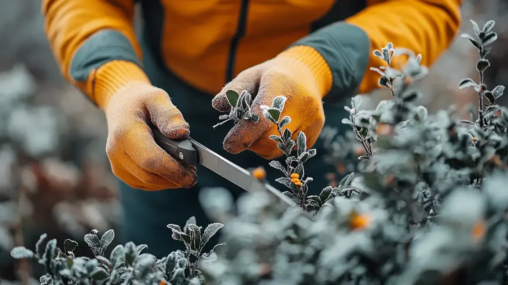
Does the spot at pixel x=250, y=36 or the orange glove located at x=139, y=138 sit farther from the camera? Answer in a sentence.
It's the spot at pixel x=250, y=36.
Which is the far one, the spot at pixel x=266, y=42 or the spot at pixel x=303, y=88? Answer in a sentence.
The spot at pixel x=266, y=42 is the farther one.
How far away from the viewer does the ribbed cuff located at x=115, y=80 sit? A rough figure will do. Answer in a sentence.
The ribbed cuff located at x=115, y=80 sits about 106 cm away.
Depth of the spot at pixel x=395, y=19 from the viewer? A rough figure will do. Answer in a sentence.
It's roughly 110 cm from the lens.
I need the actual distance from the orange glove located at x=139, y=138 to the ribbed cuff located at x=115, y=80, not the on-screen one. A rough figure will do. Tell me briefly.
17 cm
